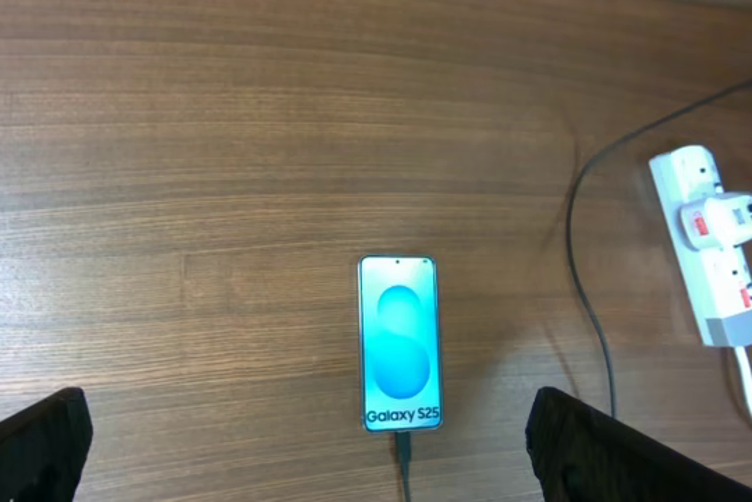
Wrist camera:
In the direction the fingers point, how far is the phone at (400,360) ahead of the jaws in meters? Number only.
0.233

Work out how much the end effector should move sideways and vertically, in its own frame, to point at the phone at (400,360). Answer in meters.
right by 0.074, down by 0.179

